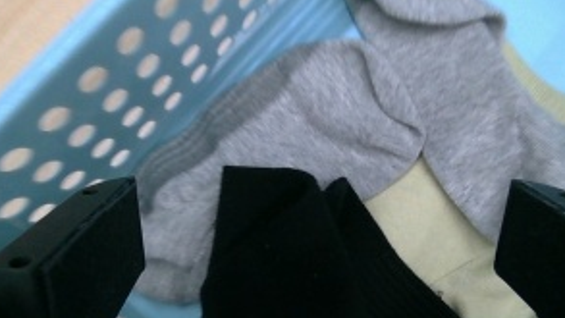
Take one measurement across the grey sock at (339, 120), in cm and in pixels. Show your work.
True size ≈ 15.5 cm
Opposite edges: (147, 160), (517, 84)
Apparent size = √((517 − 147)² + (160 − 84)²) = 378 px
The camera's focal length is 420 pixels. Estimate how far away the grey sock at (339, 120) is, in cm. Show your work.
Depth = focal length × true size ÷ apparent size = 420 × 15.5 ÷ 378 = 17.2 cm
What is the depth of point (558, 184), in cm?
15.8
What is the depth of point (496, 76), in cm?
17.0
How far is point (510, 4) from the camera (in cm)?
19.8
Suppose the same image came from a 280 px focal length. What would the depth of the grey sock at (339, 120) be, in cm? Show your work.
Depth = focal length × true size ÷ apparent size = 280 × 15.5 ÷ 378 = 11.5 cm
